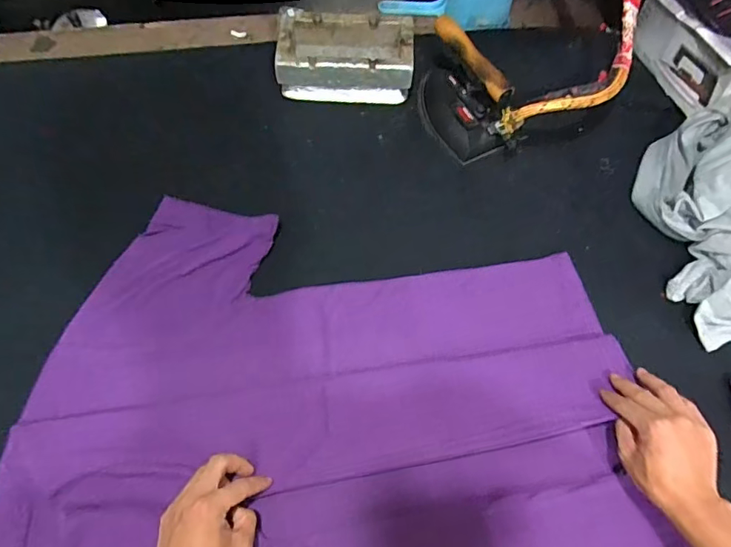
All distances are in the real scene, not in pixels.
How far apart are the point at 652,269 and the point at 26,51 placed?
1.146 meters

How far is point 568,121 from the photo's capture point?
834 mm

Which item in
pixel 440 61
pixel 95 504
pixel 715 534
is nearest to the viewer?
pixel 715 534

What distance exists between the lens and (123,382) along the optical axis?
617mm

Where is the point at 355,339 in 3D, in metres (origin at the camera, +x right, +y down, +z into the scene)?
(-0.013, 0.085, 0.661)

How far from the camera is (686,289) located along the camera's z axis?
2.295ft

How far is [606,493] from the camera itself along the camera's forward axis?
0.580 metres

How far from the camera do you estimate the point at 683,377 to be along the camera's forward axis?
0.662m

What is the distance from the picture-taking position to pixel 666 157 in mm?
793

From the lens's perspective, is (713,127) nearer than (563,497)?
No

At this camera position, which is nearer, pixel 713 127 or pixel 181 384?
pixel 181 384

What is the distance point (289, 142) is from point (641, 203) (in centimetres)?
55.8

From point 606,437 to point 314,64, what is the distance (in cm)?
67.7

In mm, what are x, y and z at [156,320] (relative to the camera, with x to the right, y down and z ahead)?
(-270, 60, 664)

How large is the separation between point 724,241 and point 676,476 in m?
0.377

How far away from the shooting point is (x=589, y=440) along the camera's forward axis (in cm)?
60.3

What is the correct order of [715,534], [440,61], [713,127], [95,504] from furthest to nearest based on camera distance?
[440,61] → [713,127] → [95,504] → [715,534]

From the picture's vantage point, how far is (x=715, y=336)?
666 millimetres

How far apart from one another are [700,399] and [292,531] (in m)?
0.531

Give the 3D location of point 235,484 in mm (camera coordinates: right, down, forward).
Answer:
(-131, 214, 518)

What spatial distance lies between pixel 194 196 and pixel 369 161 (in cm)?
27.6

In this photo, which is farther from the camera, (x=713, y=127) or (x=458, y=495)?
(x=713, y=127)

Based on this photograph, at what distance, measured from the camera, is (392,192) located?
31.63 inches
